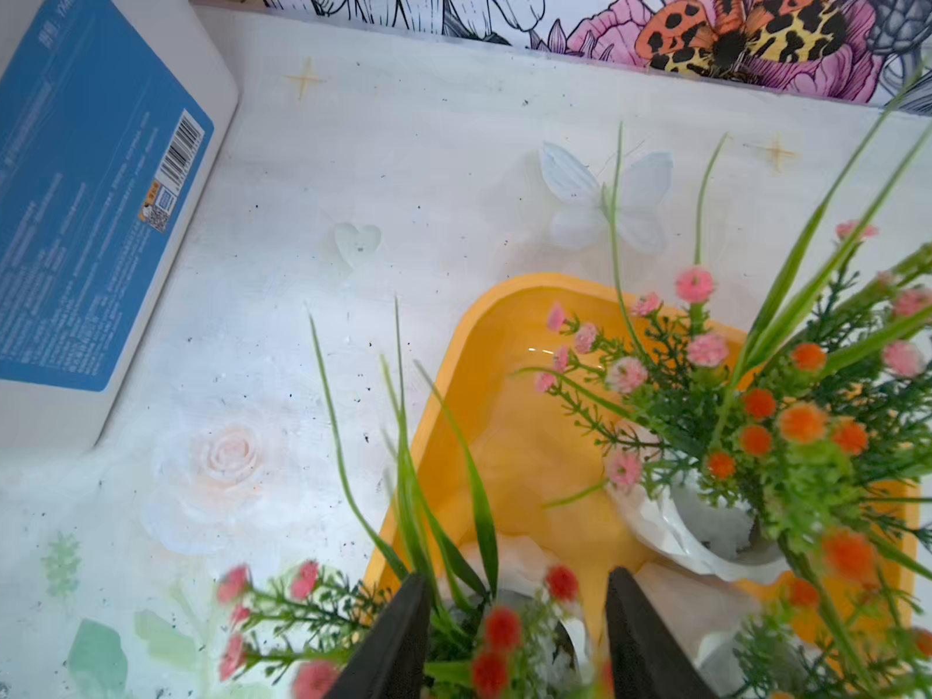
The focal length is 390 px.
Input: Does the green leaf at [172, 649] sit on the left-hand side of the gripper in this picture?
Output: yep
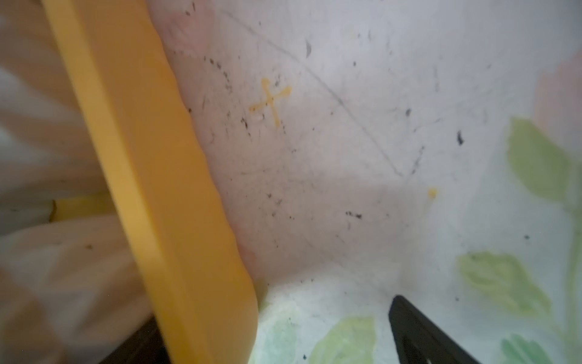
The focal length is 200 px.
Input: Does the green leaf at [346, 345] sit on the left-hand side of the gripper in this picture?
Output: nope
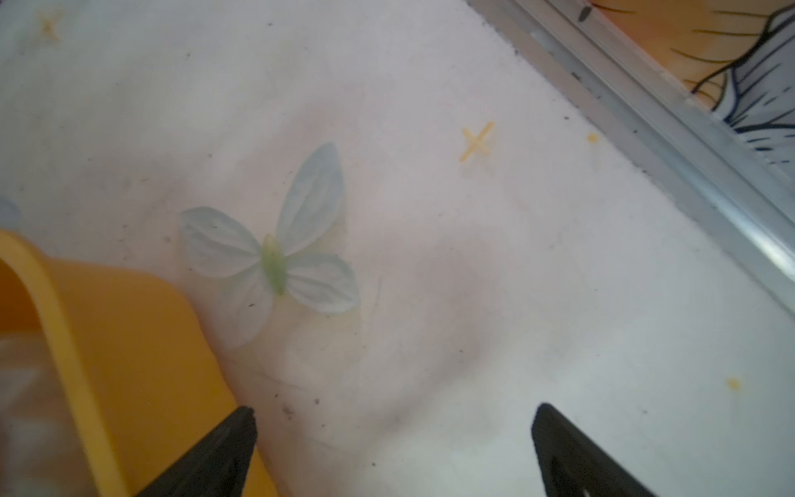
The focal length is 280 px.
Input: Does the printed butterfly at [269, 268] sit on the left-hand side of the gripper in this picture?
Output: yep
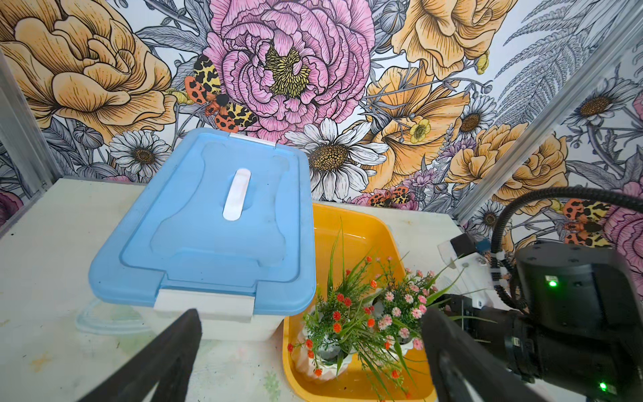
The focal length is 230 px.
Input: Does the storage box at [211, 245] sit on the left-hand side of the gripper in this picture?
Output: yep
